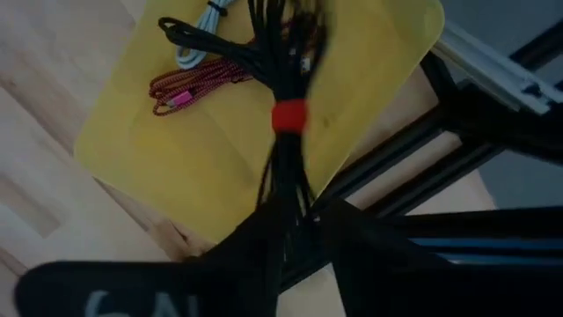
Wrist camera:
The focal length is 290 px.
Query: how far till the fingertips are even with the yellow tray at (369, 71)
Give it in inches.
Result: 8.0 inches
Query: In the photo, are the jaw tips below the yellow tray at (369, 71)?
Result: Yes
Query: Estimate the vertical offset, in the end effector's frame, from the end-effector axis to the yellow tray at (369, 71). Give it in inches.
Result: Up by 1.7 inches
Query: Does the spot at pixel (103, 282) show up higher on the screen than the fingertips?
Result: No
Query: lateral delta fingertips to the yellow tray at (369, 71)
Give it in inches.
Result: Right by 3.0 inches
